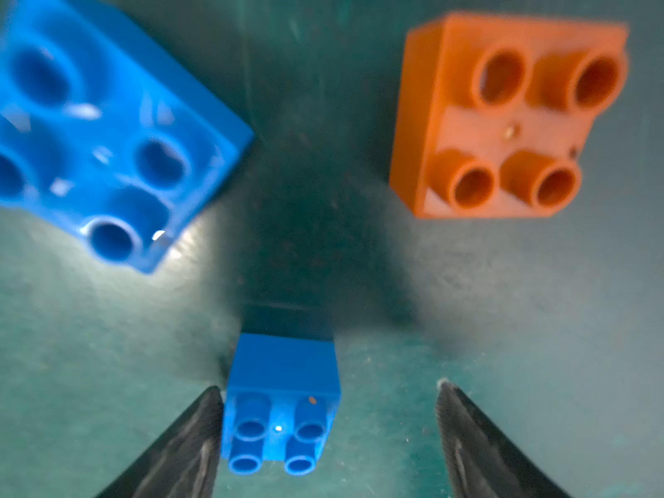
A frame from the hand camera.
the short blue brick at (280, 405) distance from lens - 8.0 centimetres
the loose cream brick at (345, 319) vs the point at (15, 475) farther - can't see any loose cream brick
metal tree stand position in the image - no metal tree stand visible
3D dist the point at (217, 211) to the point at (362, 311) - 5.4 centimetres
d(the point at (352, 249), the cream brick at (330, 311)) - not in the image
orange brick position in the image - (502, 116)
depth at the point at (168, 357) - 9.3 centimetres
